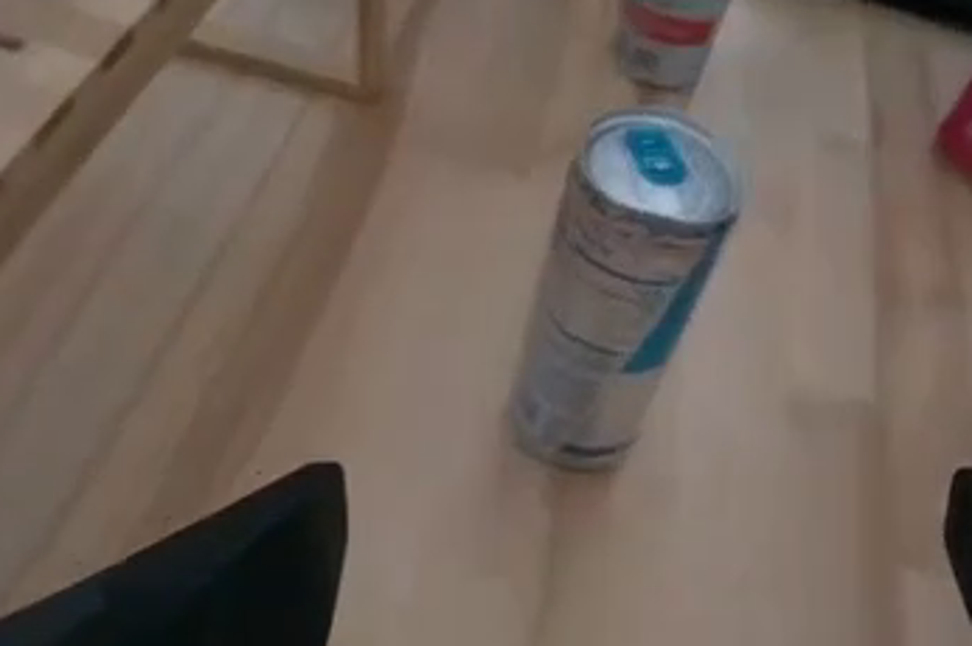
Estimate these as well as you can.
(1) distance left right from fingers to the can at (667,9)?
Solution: The left/right gap between the gripper fingers and the can at (667,9) measures 1.3 in right.
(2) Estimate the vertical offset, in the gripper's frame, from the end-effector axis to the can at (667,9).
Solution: For the arm to point straight at the can at (667,9), its up/down shift in the gripper's frame is 2.6 in up.
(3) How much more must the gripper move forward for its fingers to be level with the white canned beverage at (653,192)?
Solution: In the gripper's forward direction, the gap from the tips to the white canned beverage at (653,192) measures 6.4 in.
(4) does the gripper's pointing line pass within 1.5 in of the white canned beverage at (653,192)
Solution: Yes
